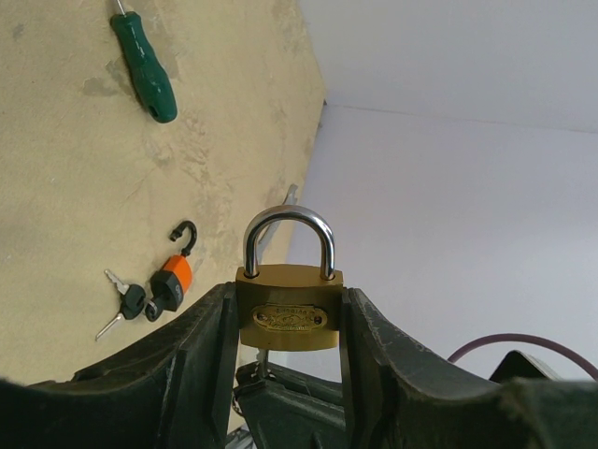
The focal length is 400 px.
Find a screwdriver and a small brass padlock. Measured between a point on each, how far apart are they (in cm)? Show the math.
Screwdriver: pixel (147, 72), depth ≈ 31.6 cm
Small brass padlock: pixel (287, 294), depth ≈ 13.1 cm
Difference across the image ≈ 18.9 cm
Depth difference = 31.6 - 13.1 = 18.5 cm
Straight-line distance = √(difference across the image² + depth difference²) = √(18.9² + 18.5²) = 26.4 cm
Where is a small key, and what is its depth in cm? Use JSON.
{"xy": [131, 290], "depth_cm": 36.3}
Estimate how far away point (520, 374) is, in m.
0.215
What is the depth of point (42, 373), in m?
0.295
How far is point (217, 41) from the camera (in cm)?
43.7
